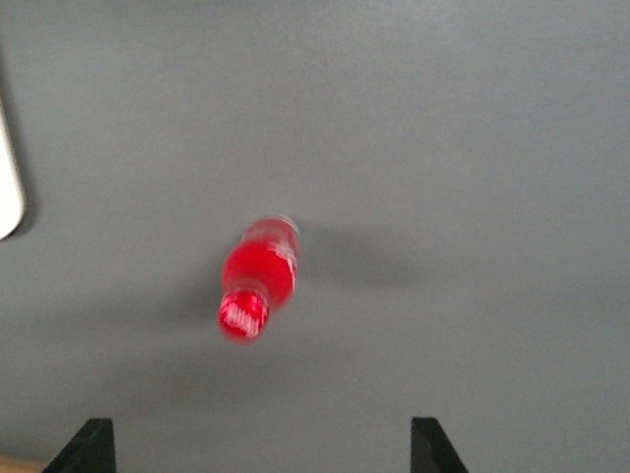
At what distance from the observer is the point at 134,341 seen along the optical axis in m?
0.45

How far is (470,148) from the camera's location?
42.3cm

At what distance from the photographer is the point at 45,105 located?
1.343 feet

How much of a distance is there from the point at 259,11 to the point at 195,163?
131 millimetres

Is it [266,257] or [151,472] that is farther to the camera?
[151,472]

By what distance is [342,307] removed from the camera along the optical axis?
450 mm

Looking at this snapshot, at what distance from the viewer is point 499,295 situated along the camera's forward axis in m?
0.45

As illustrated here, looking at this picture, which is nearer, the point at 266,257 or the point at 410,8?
the point at 266,257

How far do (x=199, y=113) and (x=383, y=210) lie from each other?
173 mm

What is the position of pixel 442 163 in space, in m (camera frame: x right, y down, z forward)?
(0.104, -0.060, 0.425)

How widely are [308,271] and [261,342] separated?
8.0 cm

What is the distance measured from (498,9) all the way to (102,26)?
12.26 inches

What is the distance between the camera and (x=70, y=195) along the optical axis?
1.396 ft

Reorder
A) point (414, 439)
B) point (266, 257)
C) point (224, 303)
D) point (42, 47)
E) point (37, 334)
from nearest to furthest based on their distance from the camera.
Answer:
point (414, 439) → point (224, 303) → point (266, 257) → point (42, 47) → point (37, 334)

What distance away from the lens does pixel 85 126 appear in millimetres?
414

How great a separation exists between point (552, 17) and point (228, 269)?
316 mm

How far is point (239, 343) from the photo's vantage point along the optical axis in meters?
0.46

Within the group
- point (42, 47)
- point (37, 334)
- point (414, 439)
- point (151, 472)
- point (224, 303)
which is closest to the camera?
point (414, 439)

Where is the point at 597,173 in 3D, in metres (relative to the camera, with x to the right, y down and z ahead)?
(0.233, -0.052, 0.429)

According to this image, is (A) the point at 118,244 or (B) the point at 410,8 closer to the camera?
(B) the point at 410,8

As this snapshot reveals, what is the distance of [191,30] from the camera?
0.40 m

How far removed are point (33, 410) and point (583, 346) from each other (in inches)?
20.46

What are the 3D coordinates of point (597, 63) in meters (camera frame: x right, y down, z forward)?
(0.222, -0.136, 0.411)
